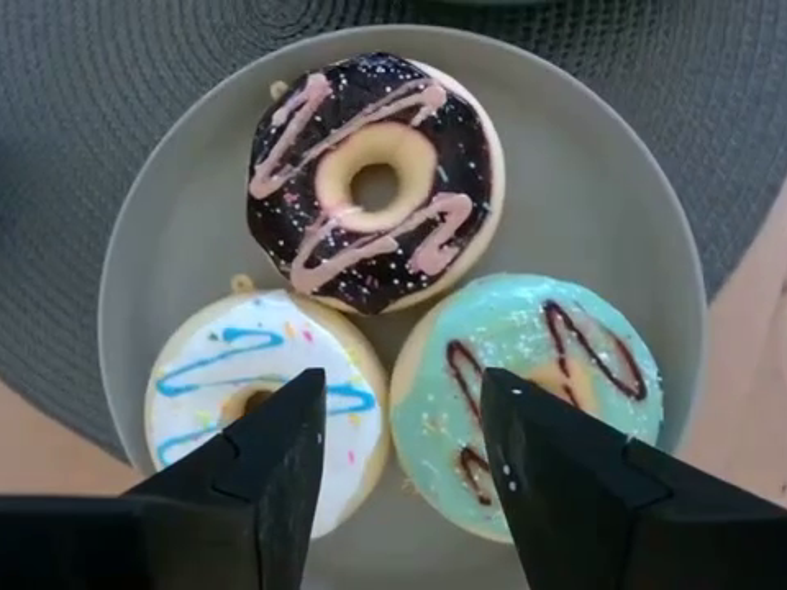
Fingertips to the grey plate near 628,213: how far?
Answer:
Around 115 mm.
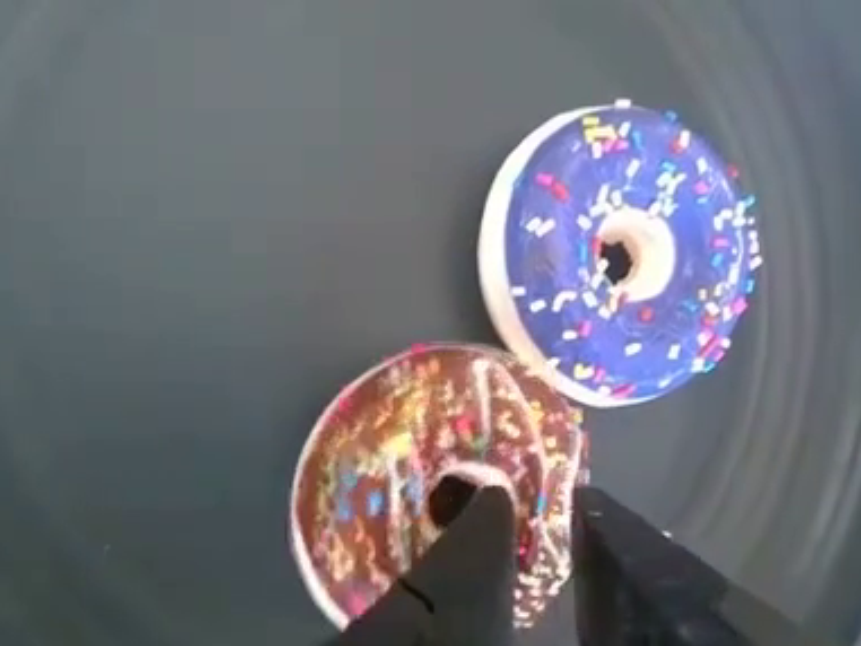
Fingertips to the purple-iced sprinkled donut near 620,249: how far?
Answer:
Around 46 mm.
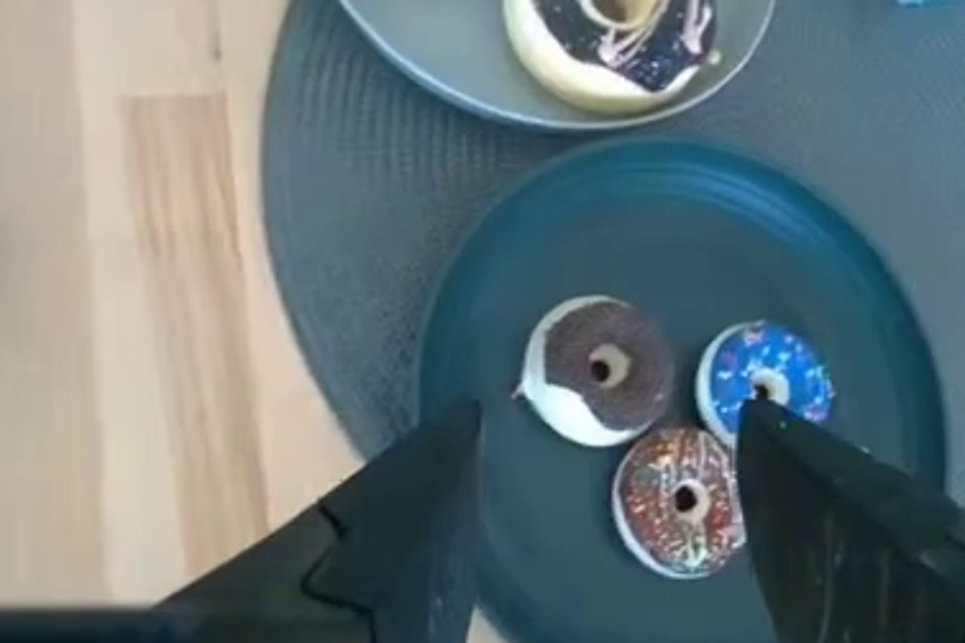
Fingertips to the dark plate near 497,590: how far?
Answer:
Around 163 mm.
